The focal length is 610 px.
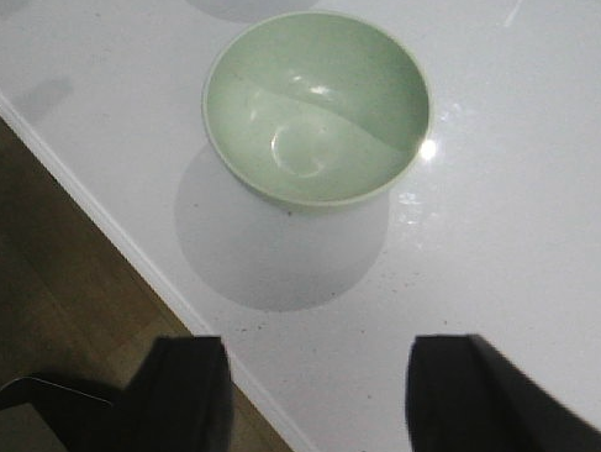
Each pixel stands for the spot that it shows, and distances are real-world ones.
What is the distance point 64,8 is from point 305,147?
209 mm

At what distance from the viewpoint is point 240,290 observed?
1.201ft

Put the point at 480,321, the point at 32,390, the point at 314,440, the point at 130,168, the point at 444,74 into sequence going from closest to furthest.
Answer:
the point at 314,440, the point at 480,321, the point at 130,168, the point at 444,74, the point at 32,390

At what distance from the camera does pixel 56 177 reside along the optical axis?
15.59 inches

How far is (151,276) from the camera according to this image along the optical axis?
0.370 m

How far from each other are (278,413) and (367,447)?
0.052 metres

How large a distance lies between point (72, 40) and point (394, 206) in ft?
0.841

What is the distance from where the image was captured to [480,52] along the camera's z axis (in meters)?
0.446

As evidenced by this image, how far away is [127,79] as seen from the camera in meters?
0.423

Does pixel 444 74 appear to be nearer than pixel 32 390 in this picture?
Yes

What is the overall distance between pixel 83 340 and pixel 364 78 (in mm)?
880

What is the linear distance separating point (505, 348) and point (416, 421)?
276mm

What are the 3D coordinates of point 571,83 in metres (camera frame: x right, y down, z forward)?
(0.196, -0.103, 0.438)

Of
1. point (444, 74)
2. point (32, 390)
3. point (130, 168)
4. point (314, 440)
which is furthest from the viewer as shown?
point (32, 390)

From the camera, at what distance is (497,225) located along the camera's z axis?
15.37 inches

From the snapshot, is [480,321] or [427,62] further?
[427,62]

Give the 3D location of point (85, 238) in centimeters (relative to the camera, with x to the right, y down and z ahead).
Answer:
(-41.3, 2.5, 117.7)

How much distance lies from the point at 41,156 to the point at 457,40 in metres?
0.304

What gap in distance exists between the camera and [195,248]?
37.6cm

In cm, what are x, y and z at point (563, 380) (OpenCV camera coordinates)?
(15.2, 8.9, 35.3)

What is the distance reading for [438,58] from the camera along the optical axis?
17.39 inches

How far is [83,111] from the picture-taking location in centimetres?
41.1

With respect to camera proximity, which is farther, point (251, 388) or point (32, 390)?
point (32, 390)
